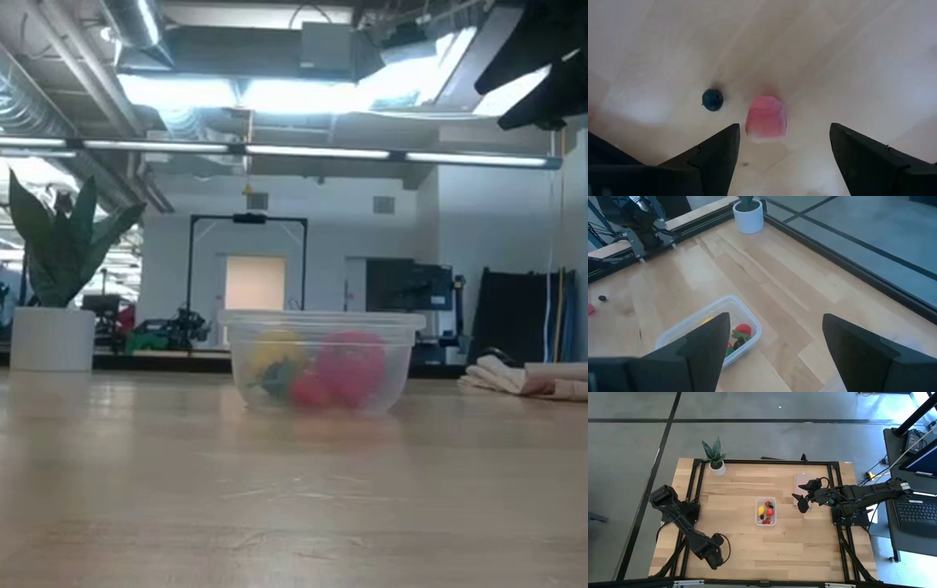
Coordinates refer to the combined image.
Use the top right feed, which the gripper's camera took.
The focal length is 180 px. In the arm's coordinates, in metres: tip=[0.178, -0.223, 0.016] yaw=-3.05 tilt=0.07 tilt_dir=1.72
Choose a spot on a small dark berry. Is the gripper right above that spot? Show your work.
Small dark berry: at (713, 100)
Spot straight below the gripper: (780, 127)
Error right in the picture ≈ -0.044 m
Error up in the picture ≈ 0.014 m
Picture right, in the arm's axes = (cos(yaw), sin(yaw)) = (cos(-3.05), sin(-3.05)) = (-0.996, -0.091)
Picture up, in the arm's axes = (-sin(yaw), cos(yaw)) = (0.091, -0.996)
Move = error right × picture right + error up × picture up = -0.044 × (-0.996, -0.091) + 0.014 × (0.091, -0.996) = (0.045, -0.010) m
Goal = tip + move = (0.178, -0.223) + (0.045, -0.010) = (0.223, -0.233) m
Length of the move = √(0.045² + (-0.010)²) = 0.046 m
Lined up (within 0.02 m)? 0.046 ≥ 0.02, so no
